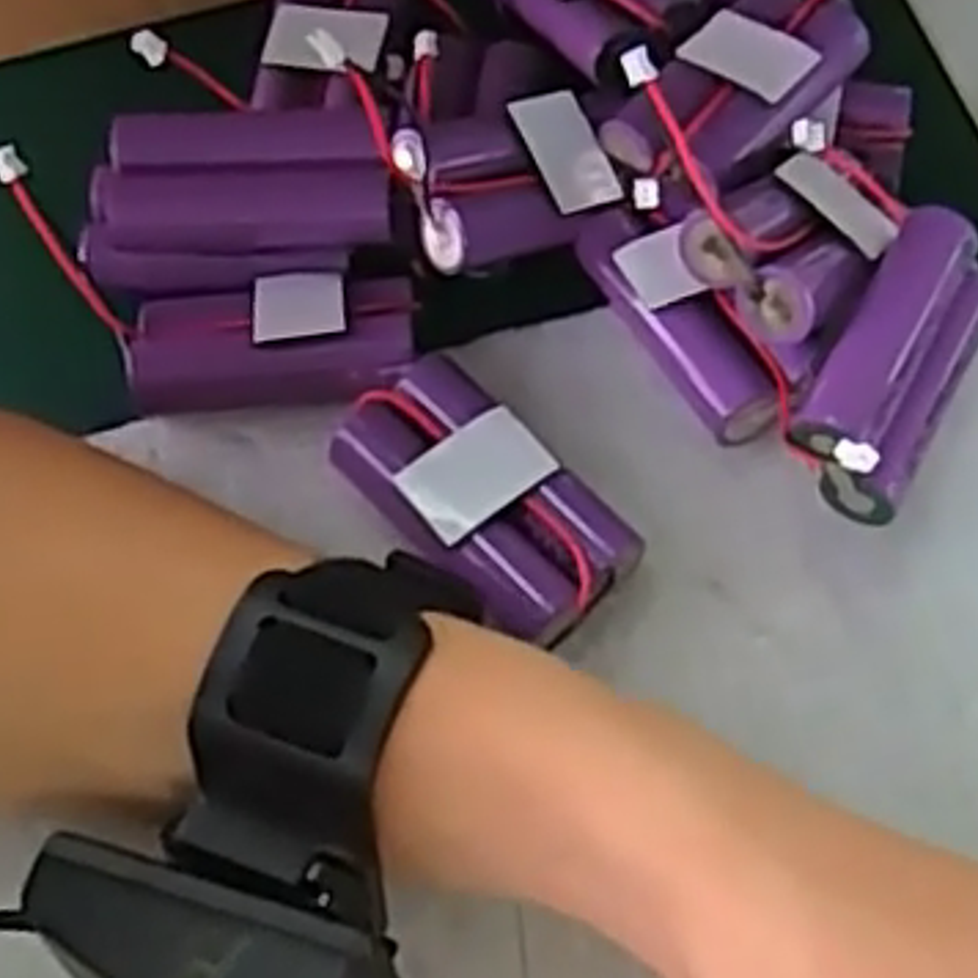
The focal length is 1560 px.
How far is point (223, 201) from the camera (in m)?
0.364
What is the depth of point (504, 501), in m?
0.331
